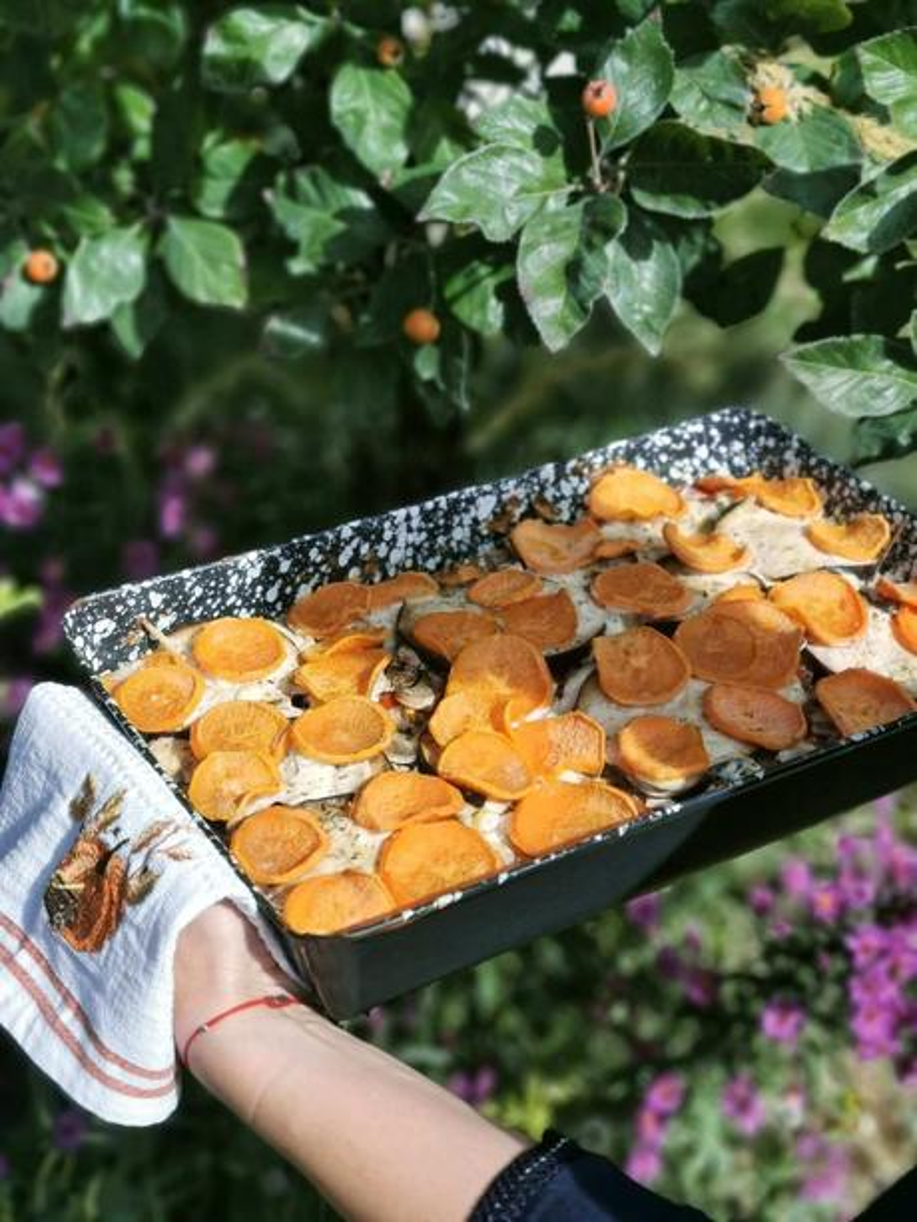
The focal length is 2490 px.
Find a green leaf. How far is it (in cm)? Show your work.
Location: (567, 266)
Edges: (543, 339), (589, 200)
Apparent size = √((589 - 543)² + (339 - 200)²) = 146 px
Physical size ≈ 7.8 cm
Distance from the camera = focal length × physical size / apparent size = 2490 × 7.8 / 146 = 133.0 cm
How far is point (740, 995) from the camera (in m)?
1.719
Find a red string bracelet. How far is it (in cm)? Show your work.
Location: (238, 1009)
Edges: (180, 1051), (288, 993)
Apparent size = √((288 - 180)² + (1051 - 993)²) = 123 px
Physical size ≈ 5.6 cm
Distance from the camera = focal length × physical size / apparent size = 2490 × 5.6 / 123 = 113.4 cm
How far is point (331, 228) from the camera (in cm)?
151.7
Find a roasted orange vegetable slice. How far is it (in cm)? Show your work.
Location: (567, 814)
Edges: (509, 832), (632, 798)
Apparent size = √((632 - 509)² + (832 - 798)²) = 128 px
Physical size ≈ 6.1 cm
Distance from the camera = focal length × physical size / apparent size = 2490 × 6.1 / 128 = 118.7 cm
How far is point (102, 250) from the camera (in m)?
1.569
